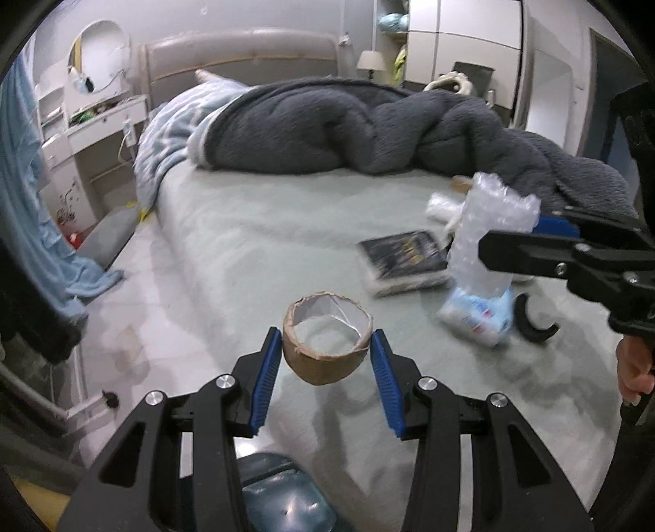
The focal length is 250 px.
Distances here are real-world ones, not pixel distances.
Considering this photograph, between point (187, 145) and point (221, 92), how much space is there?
0.562 meters

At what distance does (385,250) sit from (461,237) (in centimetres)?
10.1

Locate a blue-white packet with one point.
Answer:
(477, 319)

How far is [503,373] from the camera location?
139 mm

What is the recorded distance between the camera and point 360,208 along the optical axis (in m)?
0.301

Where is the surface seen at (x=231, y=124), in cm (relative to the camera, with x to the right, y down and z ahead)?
(-15.6, -24.4, 34.7)

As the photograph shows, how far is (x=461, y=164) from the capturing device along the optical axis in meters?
0.376

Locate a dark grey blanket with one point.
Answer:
(369, 127)

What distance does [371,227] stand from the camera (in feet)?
0.889

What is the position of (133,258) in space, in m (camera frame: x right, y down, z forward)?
(-0.856, -0.054, 0.882)

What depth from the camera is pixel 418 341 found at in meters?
0.166

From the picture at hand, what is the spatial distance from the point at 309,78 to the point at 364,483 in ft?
1.934

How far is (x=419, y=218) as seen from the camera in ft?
0.953

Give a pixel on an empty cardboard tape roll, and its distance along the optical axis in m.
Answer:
[326,346], 0.174 m

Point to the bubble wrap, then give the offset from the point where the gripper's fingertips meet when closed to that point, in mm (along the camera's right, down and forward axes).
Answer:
(493,210), offset (70, -60, -44)

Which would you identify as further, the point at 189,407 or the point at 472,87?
the point at 472,87

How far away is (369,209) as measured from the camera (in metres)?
0.300

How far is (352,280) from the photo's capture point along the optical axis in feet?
0.698

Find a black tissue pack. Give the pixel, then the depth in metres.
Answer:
(405, 262), 0.198 metres

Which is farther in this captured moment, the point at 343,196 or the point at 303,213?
the point at 343,196

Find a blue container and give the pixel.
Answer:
(283, 499)

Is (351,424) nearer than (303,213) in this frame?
Yes

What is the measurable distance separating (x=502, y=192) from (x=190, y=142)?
19.24 inches
